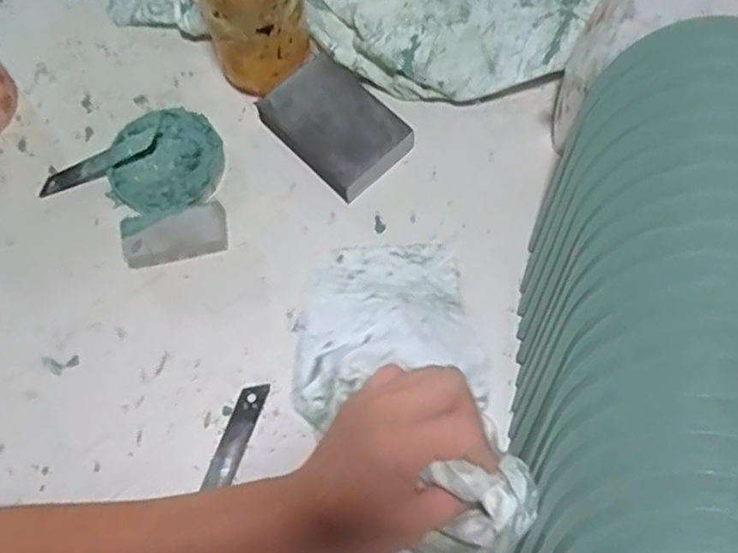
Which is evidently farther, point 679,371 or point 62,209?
point 62,209

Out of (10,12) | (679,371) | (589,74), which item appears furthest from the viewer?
(10,12)

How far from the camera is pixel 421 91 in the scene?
1.656 feet

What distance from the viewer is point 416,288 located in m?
0.457

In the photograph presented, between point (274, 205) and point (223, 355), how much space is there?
0.380ft

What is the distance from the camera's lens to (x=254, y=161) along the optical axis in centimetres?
50.3

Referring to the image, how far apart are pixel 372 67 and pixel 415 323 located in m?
0.209

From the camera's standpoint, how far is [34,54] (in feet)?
1.782

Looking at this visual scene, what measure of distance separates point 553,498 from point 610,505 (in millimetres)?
35

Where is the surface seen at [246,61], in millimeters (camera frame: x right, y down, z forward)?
(-88, -154, 474)

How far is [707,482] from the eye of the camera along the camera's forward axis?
0.287 metres

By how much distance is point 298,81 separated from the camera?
0.496 m

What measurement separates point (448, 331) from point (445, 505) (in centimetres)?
11.4

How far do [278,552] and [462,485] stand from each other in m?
0.098

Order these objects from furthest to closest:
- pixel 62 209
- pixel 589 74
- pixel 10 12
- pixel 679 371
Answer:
1. pixel 10 12
2. pixel 62 209
3. pixel 589 74
4. pixel 679 371

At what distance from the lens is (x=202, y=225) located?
0.456 m

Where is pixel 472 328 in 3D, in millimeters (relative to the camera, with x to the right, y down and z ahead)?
(68, 34, 436)

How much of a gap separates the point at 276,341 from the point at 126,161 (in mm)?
176

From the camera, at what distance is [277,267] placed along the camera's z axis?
18.53 inches

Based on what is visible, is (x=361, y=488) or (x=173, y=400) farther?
(x=173, y=400)

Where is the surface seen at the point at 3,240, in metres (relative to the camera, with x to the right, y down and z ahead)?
(-0.265, -0.026, 0.486)

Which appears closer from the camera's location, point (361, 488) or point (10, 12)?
point (361, 488)

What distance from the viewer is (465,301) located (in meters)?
0.456
